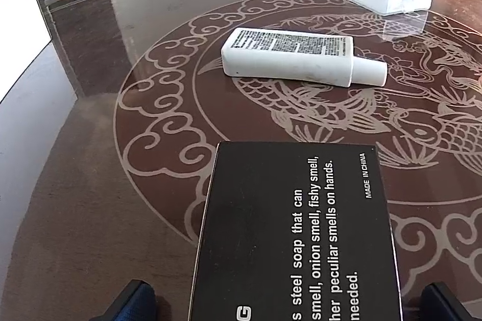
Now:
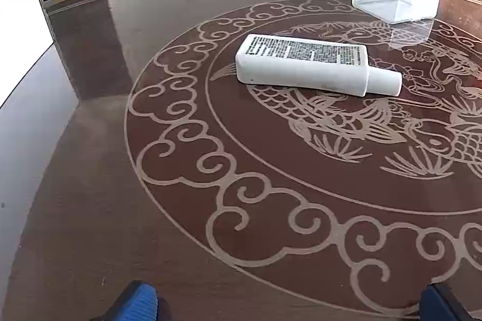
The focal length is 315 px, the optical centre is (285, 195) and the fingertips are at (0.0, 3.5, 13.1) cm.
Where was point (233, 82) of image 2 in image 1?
[220, 75]
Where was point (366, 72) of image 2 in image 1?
[351, 62]
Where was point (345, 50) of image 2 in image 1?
[331, 41]
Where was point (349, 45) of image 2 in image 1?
[336, 36]
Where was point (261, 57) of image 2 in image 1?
[246, 50]
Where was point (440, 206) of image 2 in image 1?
[422, 196]
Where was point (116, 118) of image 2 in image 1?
[110, 113]
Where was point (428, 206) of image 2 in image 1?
[409, 196]
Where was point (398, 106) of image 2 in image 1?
[383, 96]
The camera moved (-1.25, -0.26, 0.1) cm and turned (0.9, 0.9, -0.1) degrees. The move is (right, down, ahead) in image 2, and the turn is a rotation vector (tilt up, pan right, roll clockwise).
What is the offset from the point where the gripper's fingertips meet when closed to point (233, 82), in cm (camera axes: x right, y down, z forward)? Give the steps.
In image 1: (220, 75)
Lens distortion: too large to triangulate
Depth ≈ 19.7 cm
Right of the camera ≈ -3.4 cm
Down from the camera ≈ -7.4 cm
From the fingertips = (right, down, depth) − fingertips = (-3.4, -7.4, 19.7) − (0.0, 3.5, 13.1) = (-3.4, -10.9, 6.6) cm
Would the fingertips close on that exact spot? no
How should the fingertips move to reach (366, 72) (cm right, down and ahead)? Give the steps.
In image 1: (351, 62)
Lens distortion: too large to triangulate
Depth ≈ 17.9 cm
Right of the camera ≈ 5.0 cm
Down from the camera ≈ -7.6 cm
From the fingertips = (right, down, depth) − fingertips = (5.0, -7.6, 17.9) − (0.0, 3.5, 13.1) = (5.0, -11.1, 4.8) cm
Would the fingertips close on that exact spot? no
